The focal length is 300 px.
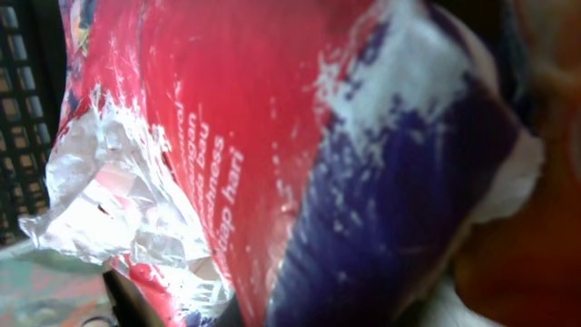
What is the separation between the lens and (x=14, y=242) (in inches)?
15.79

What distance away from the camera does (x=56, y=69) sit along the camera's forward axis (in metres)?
0.39

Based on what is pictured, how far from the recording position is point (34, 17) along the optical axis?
36.1 centimetres

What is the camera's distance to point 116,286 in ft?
1.89

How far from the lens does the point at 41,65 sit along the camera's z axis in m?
0.38

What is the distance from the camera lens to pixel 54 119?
1.305 feet

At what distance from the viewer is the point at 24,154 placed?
1.261ft

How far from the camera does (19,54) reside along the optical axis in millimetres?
356

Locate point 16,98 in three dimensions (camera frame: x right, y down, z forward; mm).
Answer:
(-338, -79, 364)

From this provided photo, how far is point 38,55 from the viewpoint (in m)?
0.37
